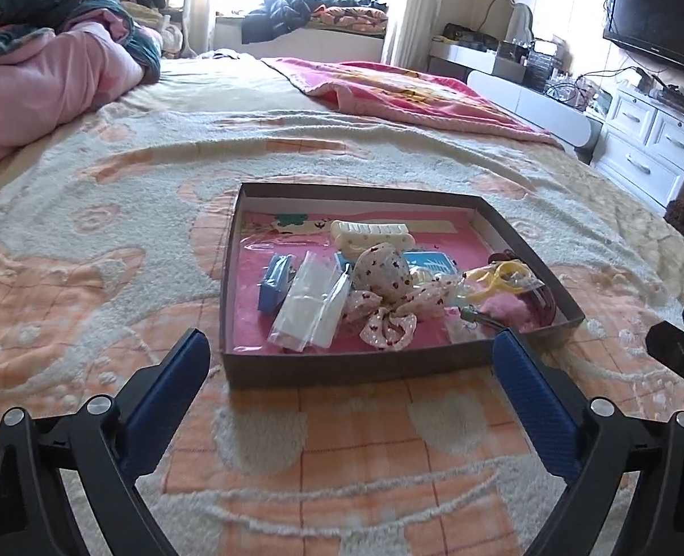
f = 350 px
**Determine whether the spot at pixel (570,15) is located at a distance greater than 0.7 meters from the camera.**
Yep

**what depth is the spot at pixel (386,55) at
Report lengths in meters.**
It's roughly 2.406 meters from the lens.

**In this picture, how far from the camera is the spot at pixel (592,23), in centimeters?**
Roughly 131.6 centimeters from the viewpoint.

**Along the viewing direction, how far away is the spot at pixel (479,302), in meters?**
That's 0.286 meters.

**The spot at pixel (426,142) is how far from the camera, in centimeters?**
Roughly 63.8 centimeters from the viewpoint.

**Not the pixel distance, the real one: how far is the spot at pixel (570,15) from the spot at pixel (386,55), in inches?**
Around 59.9 inches, point to point.

